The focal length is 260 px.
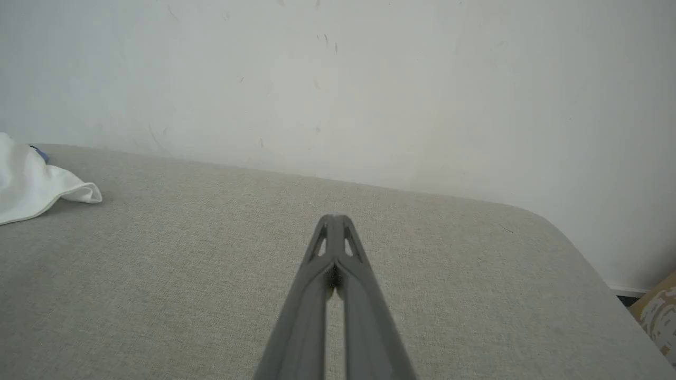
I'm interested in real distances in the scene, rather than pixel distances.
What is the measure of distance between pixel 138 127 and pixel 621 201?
108.0cm

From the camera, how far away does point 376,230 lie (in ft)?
1.112

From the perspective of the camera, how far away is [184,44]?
0.480 metres

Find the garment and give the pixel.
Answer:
[31,185]

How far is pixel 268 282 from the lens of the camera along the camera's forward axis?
0.254 m

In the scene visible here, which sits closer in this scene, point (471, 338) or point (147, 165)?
point (471, 338)

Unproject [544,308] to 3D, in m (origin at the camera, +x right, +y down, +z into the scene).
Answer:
(0.217, 0.104, 0.267)

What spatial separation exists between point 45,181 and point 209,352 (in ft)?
1.147

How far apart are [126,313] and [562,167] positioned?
708 millimetres

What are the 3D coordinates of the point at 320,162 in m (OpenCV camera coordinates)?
(-0.039, -0.104, 0.578)

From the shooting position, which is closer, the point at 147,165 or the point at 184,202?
the point at 184,202

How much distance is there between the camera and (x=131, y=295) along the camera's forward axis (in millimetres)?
229

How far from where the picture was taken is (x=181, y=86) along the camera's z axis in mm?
528

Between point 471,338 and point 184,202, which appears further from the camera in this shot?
point 184,202

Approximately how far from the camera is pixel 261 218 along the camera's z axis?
333mm

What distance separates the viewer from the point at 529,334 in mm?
239

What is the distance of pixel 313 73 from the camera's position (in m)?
0.478

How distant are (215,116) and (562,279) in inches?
25.75
